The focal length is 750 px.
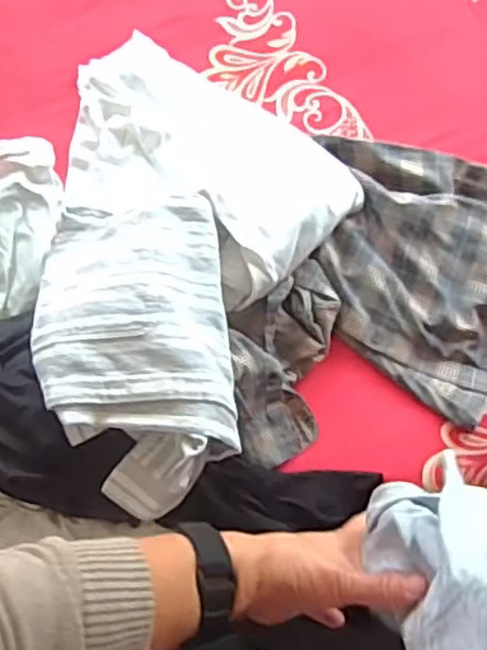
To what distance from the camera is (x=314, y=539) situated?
0.520m

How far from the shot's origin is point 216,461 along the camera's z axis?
0.832 meters

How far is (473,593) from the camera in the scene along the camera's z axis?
369mm

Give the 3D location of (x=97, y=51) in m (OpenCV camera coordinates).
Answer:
(-0.206, -0.382, 1.053)

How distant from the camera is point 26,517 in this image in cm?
82.3

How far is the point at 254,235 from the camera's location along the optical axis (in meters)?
0.874

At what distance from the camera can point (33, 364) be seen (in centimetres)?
77.7

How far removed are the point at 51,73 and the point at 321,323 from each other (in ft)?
1.688

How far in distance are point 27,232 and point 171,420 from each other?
1.107ft

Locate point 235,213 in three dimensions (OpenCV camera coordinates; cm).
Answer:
(-1.1, -12.7, 87.4)

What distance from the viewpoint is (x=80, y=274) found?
0.817 m

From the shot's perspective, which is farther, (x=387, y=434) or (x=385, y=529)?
(x=387, y=434)

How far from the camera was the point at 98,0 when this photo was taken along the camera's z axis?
1087 millimetres

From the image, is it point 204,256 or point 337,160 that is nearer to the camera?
point 204,256

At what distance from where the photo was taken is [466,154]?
3.345 ft

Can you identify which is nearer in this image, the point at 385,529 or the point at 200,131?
the point at 385,529

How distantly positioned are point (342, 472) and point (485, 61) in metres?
0.575

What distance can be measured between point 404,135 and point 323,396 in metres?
0.371

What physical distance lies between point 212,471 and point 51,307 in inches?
10.09

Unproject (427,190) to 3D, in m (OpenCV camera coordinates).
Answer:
(0.225, -0.167, 0.990)

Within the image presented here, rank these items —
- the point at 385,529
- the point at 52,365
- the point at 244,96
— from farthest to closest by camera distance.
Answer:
1. the point at 244,96
2. the point at 52,365
3. the point at 385,529

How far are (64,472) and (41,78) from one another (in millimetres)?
570

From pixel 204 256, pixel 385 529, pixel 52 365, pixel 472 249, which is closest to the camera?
pixel 385 529
